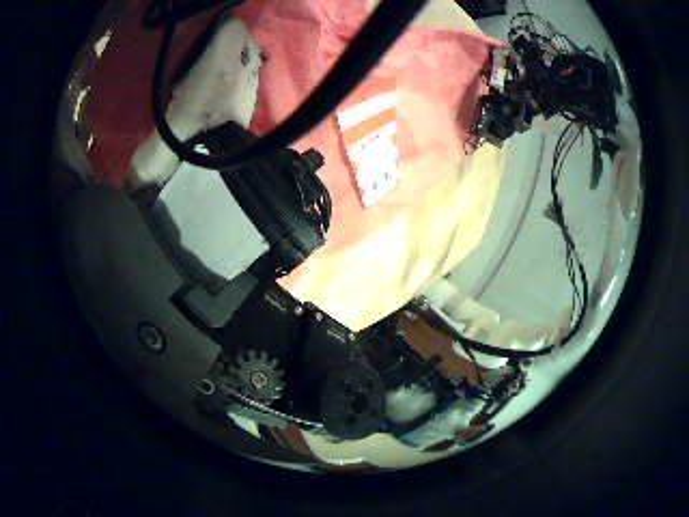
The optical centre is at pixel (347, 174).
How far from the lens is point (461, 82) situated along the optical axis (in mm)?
225

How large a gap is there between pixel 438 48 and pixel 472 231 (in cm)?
57.4

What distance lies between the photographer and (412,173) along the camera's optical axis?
8.53 inches

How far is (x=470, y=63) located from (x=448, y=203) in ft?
0.950

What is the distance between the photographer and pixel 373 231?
0.214m

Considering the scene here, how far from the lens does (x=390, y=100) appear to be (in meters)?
0.168

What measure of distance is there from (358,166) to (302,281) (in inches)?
6.40

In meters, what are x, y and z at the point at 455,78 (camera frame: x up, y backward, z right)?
(0.160, -0.214, 0.181)

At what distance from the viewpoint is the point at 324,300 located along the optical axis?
8.43 inches

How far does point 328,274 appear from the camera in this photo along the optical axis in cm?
20.0

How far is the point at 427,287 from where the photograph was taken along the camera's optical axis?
41.9 cm

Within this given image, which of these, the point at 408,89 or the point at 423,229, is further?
the point at 423,229

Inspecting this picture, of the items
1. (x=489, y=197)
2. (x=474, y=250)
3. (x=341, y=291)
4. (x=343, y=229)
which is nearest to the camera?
(x=343, y=229)

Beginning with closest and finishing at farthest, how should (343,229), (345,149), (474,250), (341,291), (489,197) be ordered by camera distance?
(345,149)
(343,229)
(341,291)
(489,197)
(474,250)

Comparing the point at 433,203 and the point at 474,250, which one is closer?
the point at 433,203

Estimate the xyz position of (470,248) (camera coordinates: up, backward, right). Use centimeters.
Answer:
(-31.1, -53.8, 51.7)

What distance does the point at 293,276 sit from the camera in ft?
0.577

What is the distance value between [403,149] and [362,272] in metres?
0.195

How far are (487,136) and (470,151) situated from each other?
4.9 centimetres

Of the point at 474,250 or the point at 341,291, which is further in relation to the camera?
the point at 474,250

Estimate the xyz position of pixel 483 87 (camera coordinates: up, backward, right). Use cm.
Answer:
(19.9, -26.9, 31.0)

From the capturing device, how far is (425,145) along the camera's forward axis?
0.700ft

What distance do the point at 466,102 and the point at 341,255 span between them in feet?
1.095
